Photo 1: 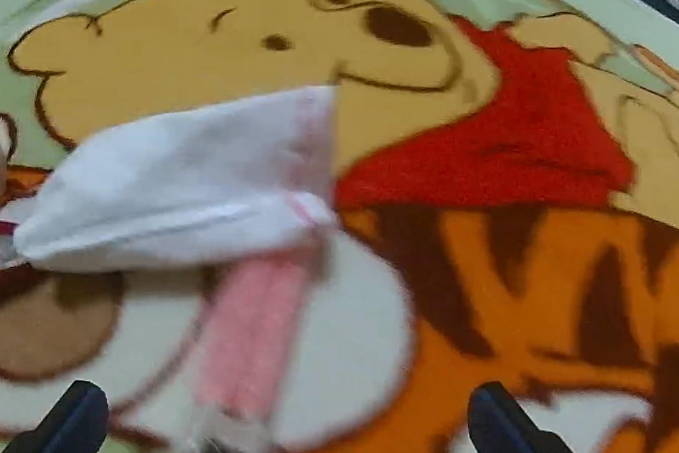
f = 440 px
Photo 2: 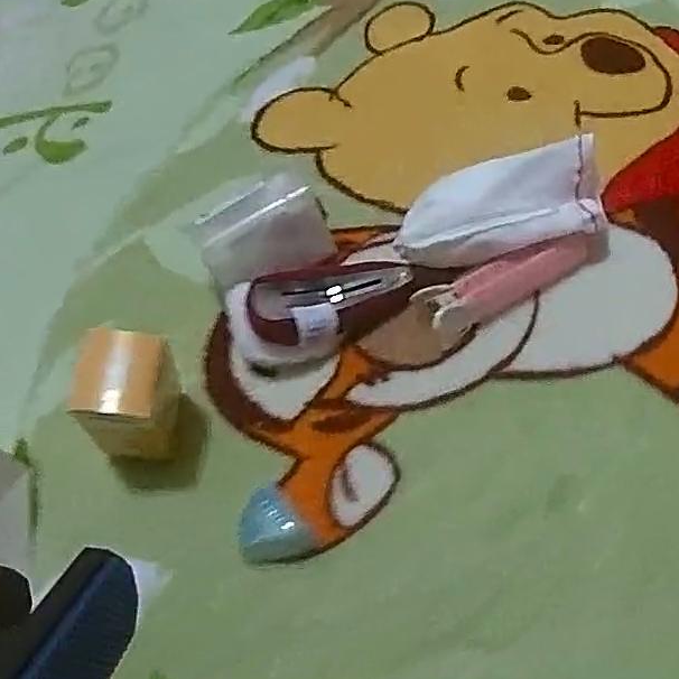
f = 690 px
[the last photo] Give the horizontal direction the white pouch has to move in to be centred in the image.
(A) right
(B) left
B
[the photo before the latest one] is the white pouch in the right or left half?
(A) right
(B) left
B
